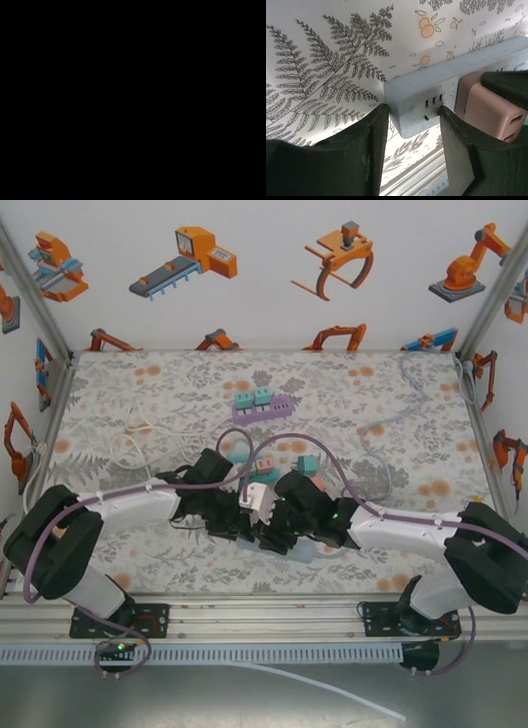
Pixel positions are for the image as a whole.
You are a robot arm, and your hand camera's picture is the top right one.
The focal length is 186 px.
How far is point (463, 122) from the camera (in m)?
0.10
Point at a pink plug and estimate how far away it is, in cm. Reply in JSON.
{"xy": [494, 113], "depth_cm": 11.8}
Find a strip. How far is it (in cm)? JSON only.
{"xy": [413, 99], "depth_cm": 12.8}
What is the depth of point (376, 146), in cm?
10.4
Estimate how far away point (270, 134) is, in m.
0.12
